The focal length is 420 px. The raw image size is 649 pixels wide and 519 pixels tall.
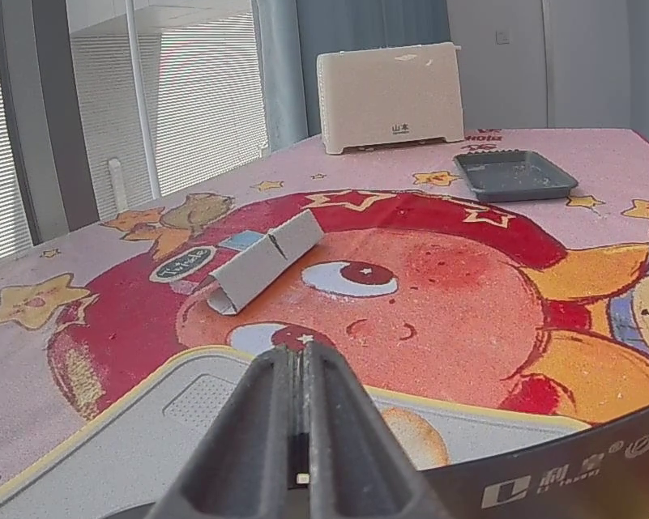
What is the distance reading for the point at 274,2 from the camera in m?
0.899

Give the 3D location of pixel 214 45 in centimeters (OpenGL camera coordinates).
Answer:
(-30.1, 57.9, -102.5)

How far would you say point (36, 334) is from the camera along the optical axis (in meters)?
0.238

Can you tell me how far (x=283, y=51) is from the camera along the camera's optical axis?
95.6 centimetres

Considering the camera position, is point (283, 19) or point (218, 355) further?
point (283, 19)

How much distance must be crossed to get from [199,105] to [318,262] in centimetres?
88.6

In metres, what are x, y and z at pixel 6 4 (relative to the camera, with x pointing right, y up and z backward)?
(-0.561, 0.414, -0.517)

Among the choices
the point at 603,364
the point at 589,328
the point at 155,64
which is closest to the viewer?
the point at 603,364

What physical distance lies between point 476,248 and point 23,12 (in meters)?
0.743

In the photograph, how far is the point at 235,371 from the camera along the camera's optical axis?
8.22 inches

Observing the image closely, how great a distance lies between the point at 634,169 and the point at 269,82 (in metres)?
0.859

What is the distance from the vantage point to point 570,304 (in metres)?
0.235

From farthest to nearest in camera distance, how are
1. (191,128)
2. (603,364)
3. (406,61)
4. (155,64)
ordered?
(191,128), (155,64), (406,61), (603,364)

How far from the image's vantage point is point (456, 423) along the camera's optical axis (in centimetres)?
16.8

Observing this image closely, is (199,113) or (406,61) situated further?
(199,113)

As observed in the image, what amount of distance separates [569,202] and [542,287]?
0.164 meters

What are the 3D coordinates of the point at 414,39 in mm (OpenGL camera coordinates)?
(516, 1168, -2059)

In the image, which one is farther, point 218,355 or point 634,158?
point 634,158

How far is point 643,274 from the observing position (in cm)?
24.5

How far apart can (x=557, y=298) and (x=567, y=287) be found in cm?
1.6

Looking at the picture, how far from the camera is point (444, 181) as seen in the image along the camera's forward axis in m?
0.474

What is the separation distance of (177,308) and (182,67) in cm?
89.3

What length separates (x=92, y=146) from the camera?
78.0cm
